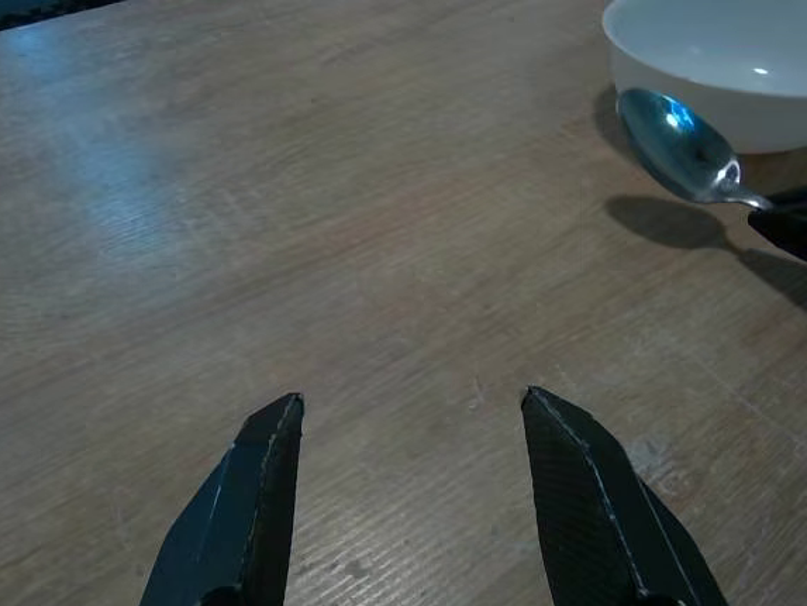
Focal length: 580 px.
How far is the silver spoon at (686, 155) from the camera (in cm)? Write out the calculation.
True size ≈ 7.3 cm
Edges: (618, 99), (746, 205)
Size in pixels = √((746 − 618)² + (205 − 99)²) = 166 px
Distance from the camera = focal length × true size ÷ size in pixels = 580 × 7.3 ÷ 166 = 25.5 cm
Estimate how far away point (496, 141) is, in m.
0.316
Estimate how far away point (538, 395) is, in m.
0.103
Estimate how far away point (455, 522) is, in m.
0.180
